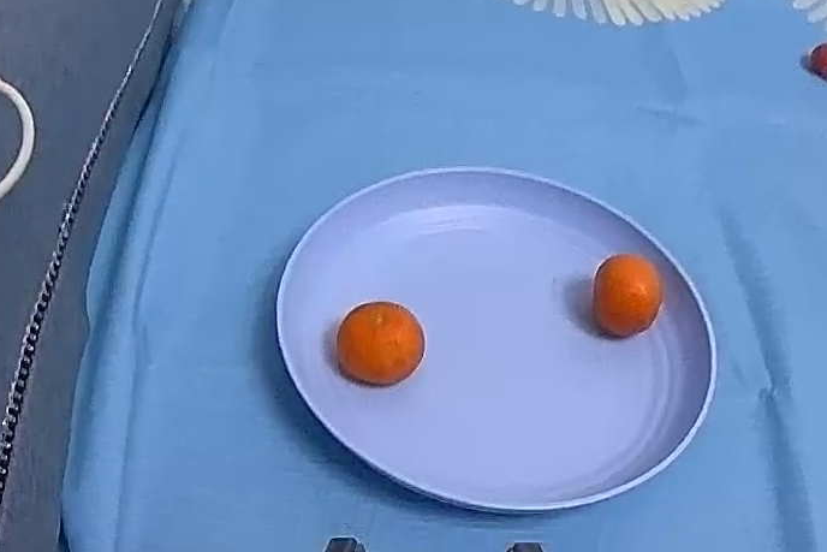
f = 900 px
Q: Does the small orange at pixel (382, 342) measure wider than 90 mm across?
A: No.
